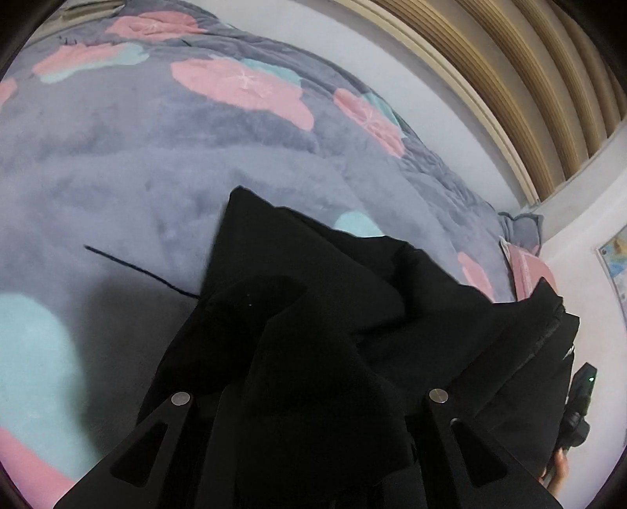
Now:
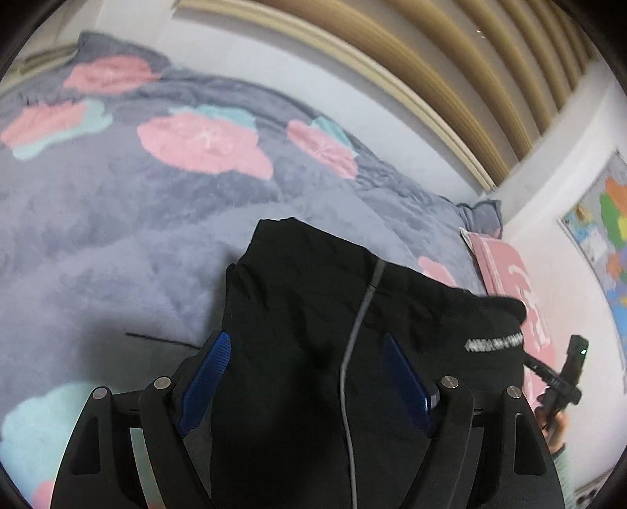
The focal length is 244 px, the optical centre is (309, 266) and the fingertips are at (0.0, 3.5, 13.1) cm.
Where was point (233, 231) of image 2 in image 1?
[254, 163]
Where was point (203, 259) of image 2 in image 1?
[208, 182]
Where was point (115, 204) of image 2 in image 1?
[126, 120]
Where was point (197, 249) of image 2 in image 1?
[204, 170]
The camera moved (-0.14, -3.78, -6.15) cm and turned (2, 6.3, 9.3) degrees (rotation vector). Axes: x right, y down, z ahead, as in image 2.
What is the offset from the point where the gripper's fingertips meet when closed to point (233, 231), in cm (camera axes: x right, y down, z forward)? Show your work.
Match in image 1: (254, 163)
Lens distortion: too large to triangulate
Depth by eye ≈ 27.5 cm
Right of the camera ≈ -8.9 cm
Down from the camera ≈ -4.2 cm
Offset = (right, down, depth) − fingertips = (-8.9, -4.2, 27.5) − (0.0, 3.5, 13.1) = (-8.9, -7.7, 14.4) cm
Would the fingertips close on that exact spot? no
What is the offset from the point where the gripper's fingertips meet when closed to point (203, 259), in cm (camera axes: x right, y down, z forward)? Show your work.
Match in image 1: (208, 182)
Lens distortion: too large to triangulate
Depth by eye ≈ 23.0 cm
Right of the camera ≈ -10.7 cm
Down from the camera ≈ -0.8 cm
Offset = (right, down, depth) − fingertips = (-10.7, -0.8, 23.0) − (0.0, 3.5, 13.1) = (-10.7, -4.3, 9.9) cm
Would the fingertips close on that exact spot? no
